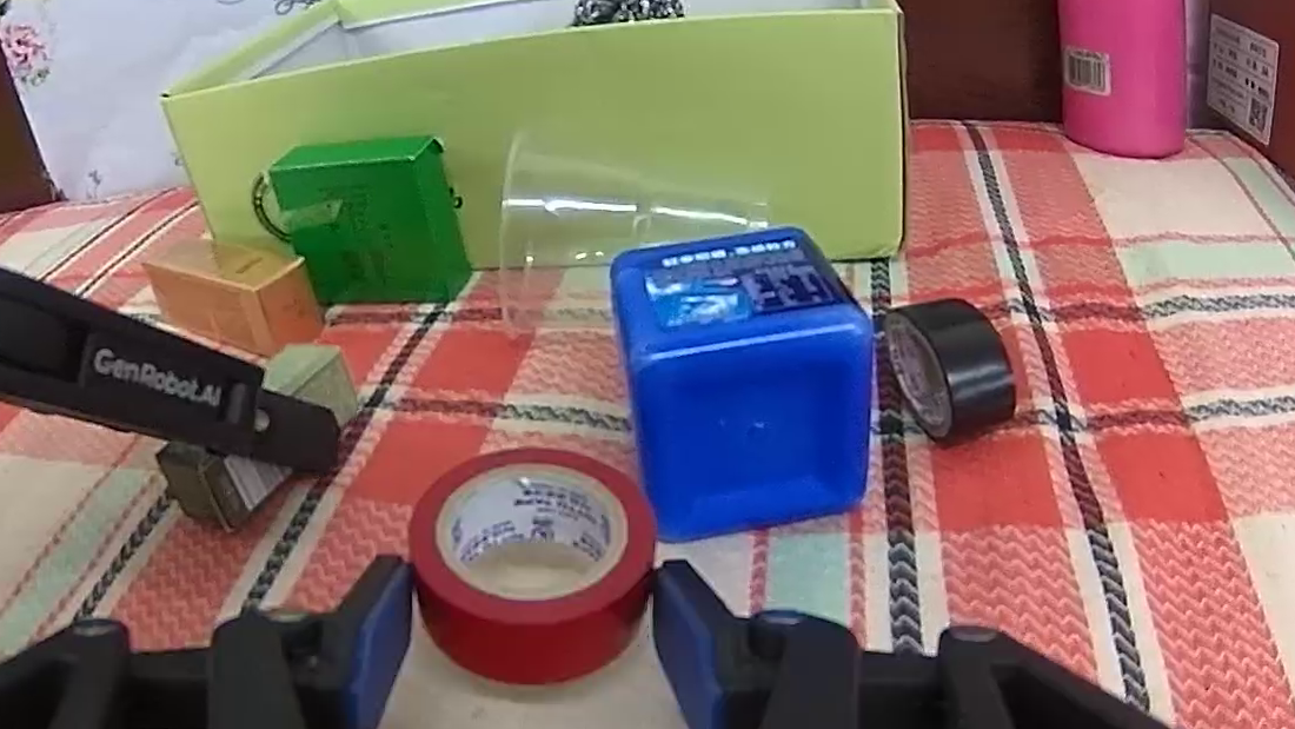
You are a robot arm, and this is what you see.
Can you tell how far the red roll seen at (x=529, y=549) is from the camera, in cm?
Approx. 15.6 cm.

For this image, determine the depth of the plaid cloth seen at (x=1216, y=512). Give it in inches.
Approx. 6.6 in.

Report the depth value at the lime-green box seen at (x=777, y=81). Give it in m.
Approx. 0.253 m.

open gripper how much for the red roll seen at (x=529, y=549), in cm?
Approx. 3.7 cm.

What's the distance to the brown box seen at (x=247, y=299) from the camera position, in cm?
Approx. 29.5 cm.

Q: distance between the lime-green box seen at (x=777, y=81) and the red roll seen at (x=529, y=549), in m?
Approx. 0.173 m.

